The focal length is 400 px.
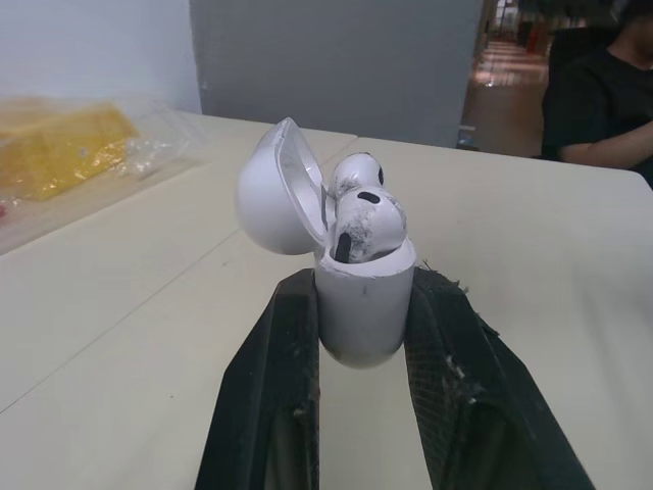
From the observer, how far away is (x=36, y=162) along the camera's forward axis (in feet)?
1.350

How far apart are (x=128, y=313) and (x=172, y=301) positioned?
0.096 ft

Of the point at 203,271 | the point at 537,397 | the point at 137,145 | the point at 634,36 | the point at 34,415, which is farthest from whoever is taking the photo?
the point at 634,36

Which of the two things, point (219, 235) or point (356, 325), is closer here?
point (356, 325)

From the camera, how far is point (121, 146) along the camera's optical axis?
0.495 metres

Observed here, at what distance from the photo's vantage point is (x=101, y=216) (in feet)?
1.285

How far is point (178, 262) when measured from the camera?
320mm

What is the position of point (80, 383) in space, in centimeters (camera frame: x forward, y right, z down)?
(21.5, -13.5, 7.4)

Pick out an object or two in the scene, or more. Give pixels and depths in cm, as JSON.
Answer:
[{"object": "white earbud case", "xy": [364, 307], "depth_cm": 7.6}]

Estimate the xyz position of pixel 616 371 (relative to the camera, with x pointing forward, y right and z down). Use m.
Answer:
(0.224, 0.165, 0.071)

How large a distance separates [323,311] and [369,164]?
0.112ft

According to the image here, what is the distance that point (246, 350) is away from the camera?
0.068 meters

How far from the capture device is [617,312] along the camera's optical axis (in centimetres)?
26.8

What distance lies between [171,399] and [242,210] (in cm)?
16.3

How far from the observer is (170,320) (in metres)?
0.260

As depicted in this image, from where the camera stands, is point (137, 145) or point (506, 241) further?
point (137, 145)

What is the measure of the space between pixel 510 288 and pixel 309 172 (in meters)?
0.248

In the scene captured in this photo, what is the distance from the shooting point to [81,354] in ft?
0.766
